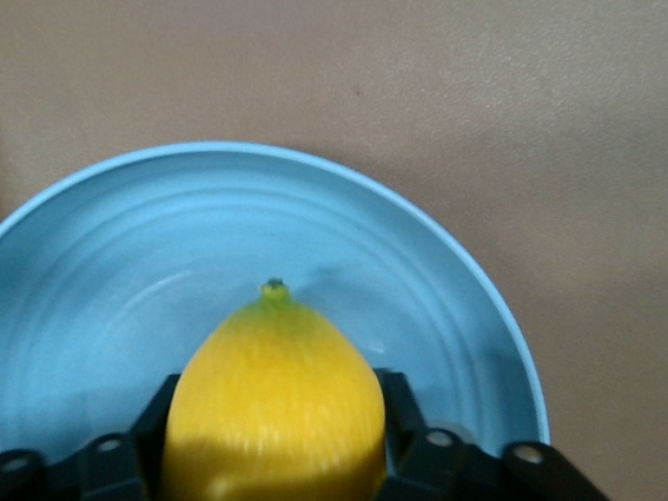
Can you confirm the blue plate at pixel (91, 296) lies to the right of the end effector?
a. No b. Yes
a
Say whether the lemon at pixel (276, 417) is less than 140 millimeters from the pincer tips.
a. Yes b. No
a
